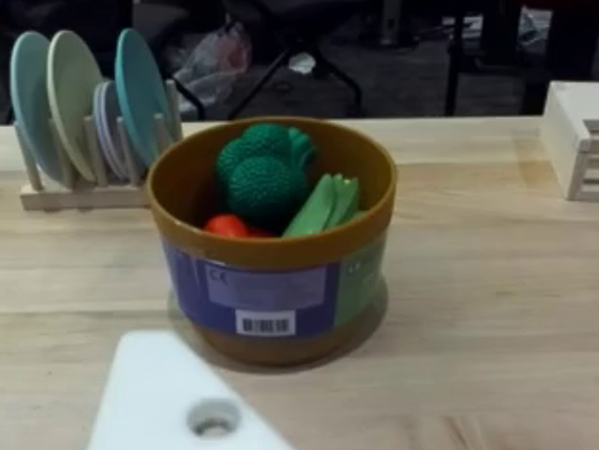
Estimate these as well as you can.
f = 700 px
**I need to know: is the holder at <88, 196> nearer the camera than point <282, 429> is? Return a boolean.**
false

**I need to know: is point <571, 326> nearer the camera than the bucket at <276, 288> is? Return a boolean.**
false

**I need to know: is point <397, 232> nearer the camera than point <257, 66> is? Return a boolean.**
true

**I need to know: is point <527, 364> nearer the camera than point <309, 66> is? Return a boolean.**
true

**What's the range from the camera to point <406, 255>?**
around 49cm

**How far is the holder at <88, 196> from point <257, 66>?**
around 261cm

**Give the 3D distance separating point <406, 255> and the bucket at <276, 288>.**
around 16cm

